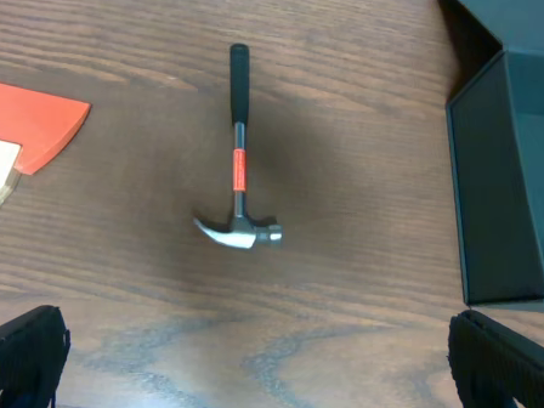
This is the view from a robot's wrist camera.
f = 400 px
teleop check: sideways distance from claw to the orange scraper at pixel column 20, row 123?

Best guess: 0.19 m left.

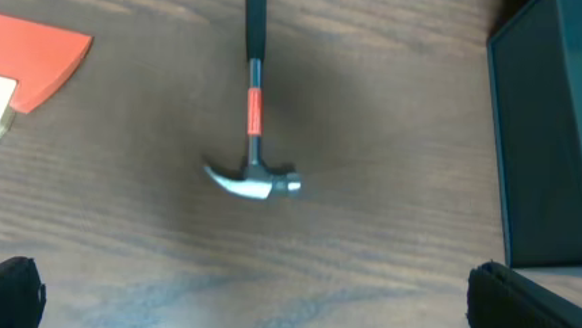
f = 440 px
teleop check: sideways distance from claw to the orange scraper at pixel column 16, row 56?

Best guess: 0.17 m left.

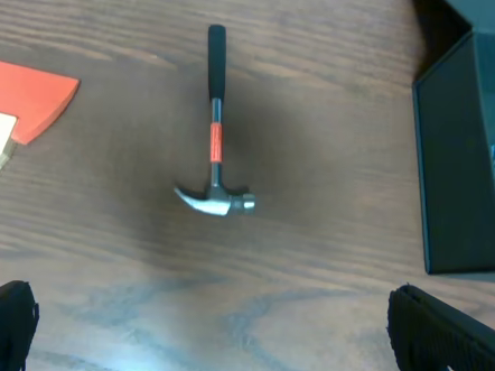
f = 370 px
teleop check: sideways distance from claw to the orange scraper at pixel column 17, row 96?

Best guess: 0.17 m left.

